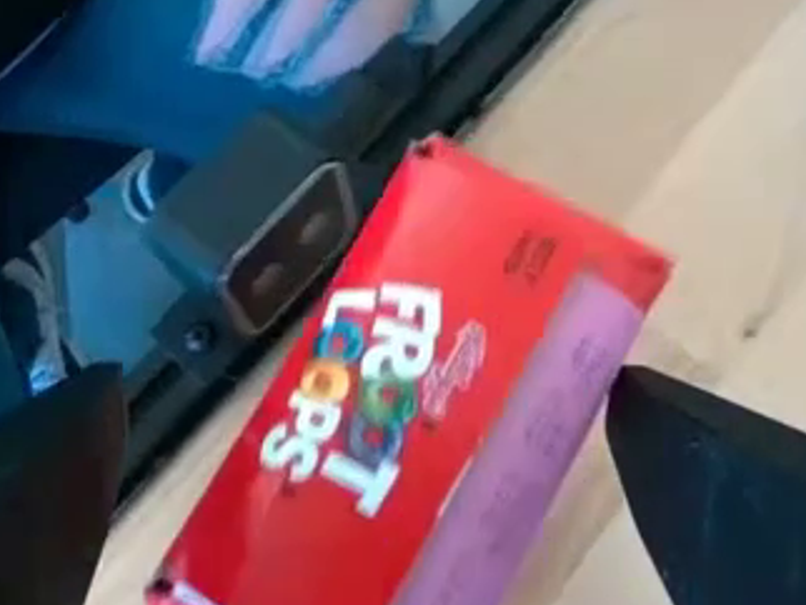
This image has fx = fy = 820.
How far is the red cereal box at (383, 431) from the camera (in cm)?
10.1
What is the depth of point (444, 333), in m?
0.103
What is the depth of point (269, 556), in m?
0.096
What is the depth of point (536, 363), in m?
0.101
